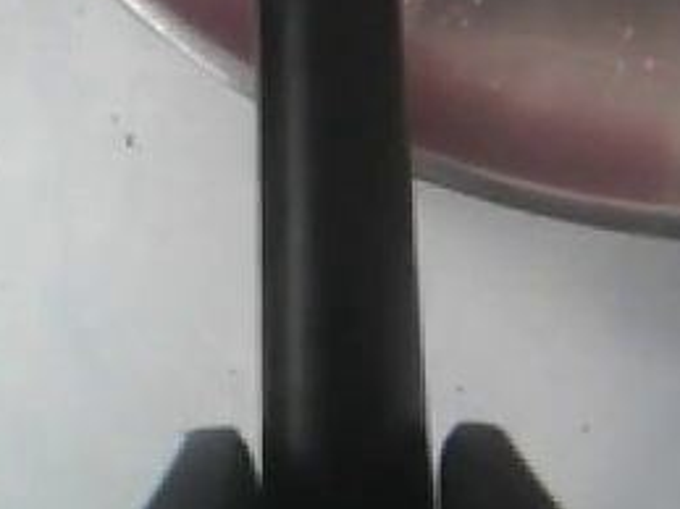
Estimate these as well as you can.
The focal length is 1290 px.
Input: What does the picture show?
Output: A close-up of a black rod between dark gripper fingertips, over a white speckled surface with part of a rounded, reddish object with a greyish rim at the top.
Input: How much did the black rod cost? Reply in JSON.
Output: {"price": null, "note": "can't tell from the photo"}
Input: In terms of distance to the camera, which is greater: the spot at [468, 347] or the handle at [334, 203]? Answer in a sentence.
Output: Looking at the spot at [468, 347] and the handle at [334, 203], the one further back is the spot at [468, 347].
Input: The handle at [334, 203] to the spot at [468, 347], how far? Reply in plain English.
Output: Straight-line distance, the handle at [334, 203] to the spot at [468, 347]: 70 millimeters.
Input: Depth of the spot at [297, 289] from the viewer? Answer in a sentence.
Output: The distance from the camera to the spot at [297, 289] is 110 millimeters.
